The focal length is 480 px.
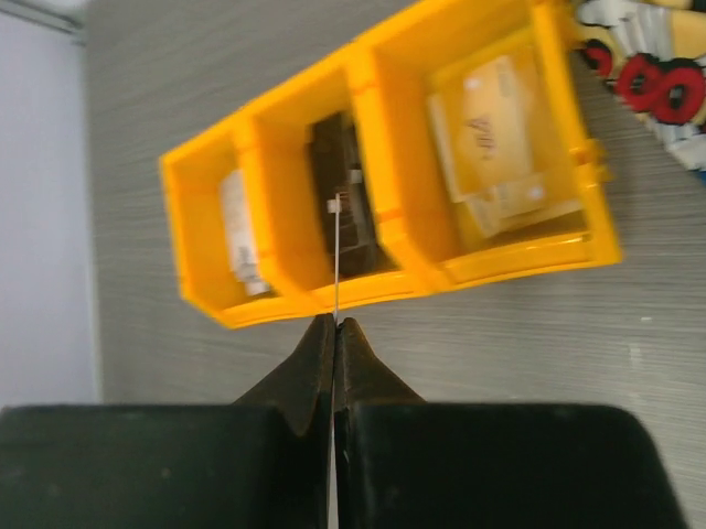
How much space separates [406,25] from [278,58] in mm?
206

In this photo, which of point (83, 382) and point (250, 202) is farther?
point (83, 382)

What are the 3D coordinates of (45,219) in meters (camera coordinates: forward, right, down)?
(0.750, -0.493, -0.072)

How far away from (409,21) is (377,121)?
0.207 feet

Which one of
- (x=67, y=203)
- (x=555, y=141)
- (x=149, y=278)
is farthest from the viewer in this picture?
(x=67, y=203)

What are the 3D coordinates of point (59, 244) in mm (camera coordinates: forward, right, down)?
(768, -483, -34)

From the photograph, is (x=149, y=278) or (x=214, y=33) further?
(x=149, y=278)

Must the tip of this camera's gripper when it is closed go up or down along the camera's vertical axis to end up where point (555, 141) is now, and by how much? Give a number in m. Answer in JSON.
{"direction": "up", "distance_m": 0.098}

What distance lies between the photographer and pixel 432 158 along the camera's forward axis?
34.9 centimetres

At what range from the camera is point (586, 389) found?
12.46 inches

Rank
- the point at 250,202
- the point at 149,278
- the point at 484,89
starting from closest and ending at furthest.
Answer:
the point at 484,89, the point at 250,202, the point at 149,278

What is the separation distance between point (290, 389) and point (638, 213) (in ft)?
0.932

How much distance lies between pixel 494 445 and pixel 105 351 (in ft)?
2.598

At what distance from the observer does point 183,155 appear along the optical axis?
0.441 metres

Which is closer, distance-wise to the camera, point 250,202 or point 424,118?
point 424,118

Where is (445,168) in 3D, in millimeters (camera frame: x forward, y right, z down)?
(353, 67, -71)

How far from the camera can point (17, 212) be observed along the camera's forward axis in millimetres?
716

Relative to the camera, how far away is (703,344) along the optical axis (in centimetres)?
27.8

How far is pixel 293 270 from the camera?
0.388 m

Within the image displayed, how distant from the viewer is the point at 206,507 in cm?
2.9

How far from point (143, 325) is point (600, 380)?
556mm

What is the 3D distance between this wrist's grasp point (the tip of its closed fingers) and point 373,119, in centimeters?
20.0

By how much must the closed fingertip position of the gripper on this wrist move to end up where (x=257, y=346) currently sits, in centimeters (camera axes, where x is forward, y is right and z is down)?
(35.7, -9.6, 6.8)

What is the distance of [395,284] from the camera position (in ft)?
1.161

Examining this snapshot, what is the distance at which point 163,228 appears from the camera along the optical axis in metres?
0.603

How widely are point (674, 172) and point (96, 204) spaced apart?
718mm

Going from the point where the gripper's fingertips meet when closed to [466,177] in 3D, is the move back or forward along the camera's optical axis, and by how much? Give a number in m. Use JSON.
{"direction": "forward", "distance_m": 0.194}
